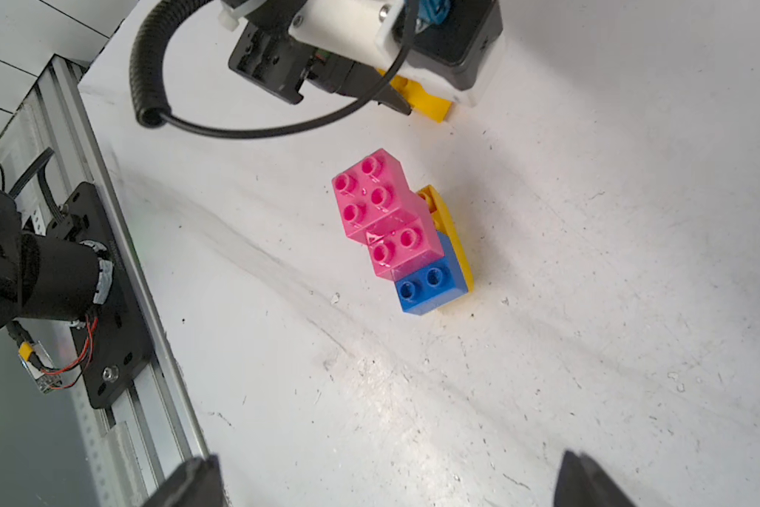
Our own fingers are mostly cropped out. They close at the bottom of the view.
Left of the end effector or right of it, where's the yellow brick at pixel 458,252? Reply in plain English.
Relative to the gripper, the yellow brick at pixel 458,252 is on the right.
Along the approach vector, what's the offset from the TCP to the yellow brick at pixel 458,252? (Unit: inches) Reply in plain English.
Depth-wise, along the approach, the yellow brick at pixel 458,252 lies in front of the fingers by 6.9 inches.
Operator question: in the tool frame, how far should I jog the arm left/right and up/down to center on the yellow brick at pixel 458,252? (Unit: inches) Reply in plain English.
The in-plane displacement from the gripper axis to the yellow brick at pixel 458,252 amounts to 1.5 inches right and 2.4 inches down.
